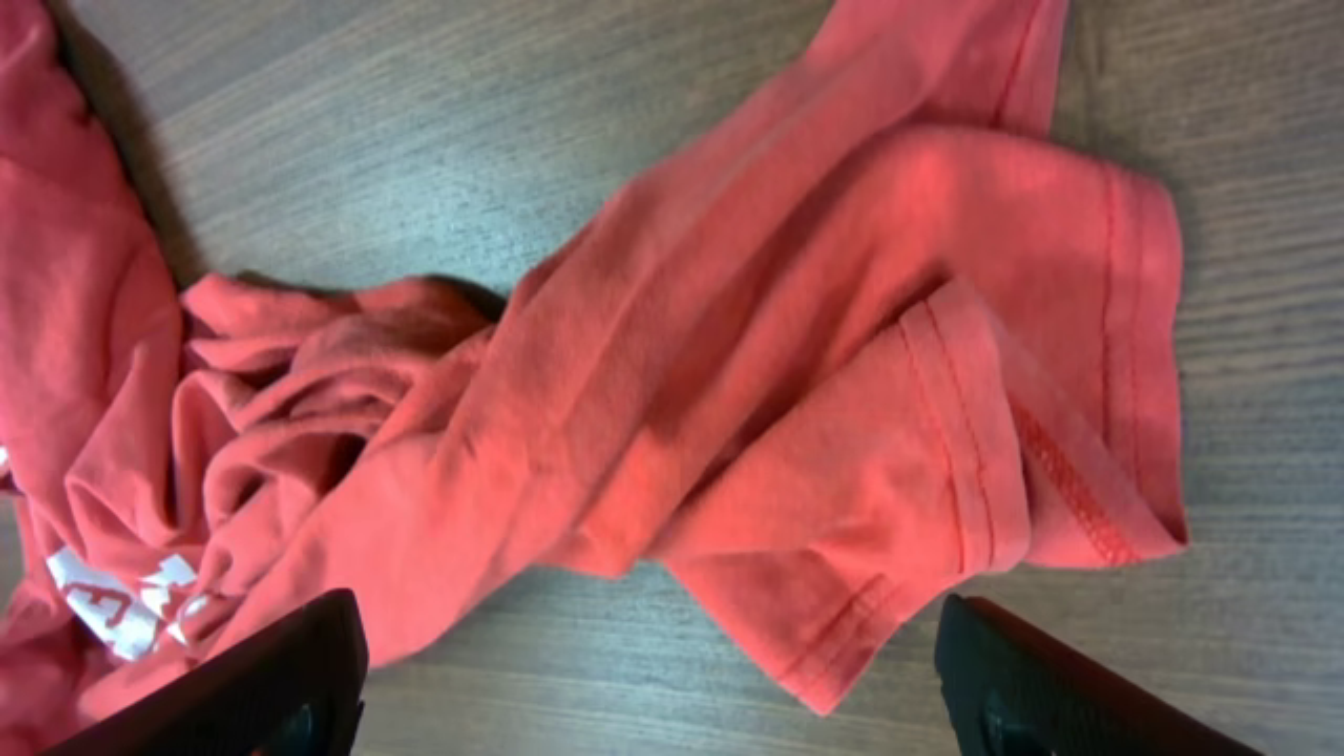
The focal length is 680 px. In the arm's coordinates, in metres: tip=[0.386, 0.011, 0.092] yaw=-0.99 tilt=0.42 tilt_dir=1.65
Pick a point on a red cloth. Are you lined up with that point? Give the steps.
Red cloth: at (813, 391)
Going straight down, the gripper lands at: (768, 476)
Error right in the image ≈ 0.008 m
Error up in the image ≈ 0.019 m
Image right, in the arm's axes = (cos(yaw), sin(yaw)) = (cos(-0.99), sin(-0.99)) = (0.549, -0.836)
Image up, in the arm's axes = (-sin(yaw), cos(yaw)) = (0.836, 0.549)
Move = error right × image right + error up × image up = 0.008 × (0.549, -0.836) + 0.019 × (0.836, 0.549) = (0.020, 0.004) m
Target = tip + move = (0.386, 0.011) + (0.020, 0.004) = (0.406, 0.015) m
Length of the move = √(0.020² + 0.004²) = 0.02040 m
Lined up (within 0.02 m)? 0.02040 ≥ 0.02, so no
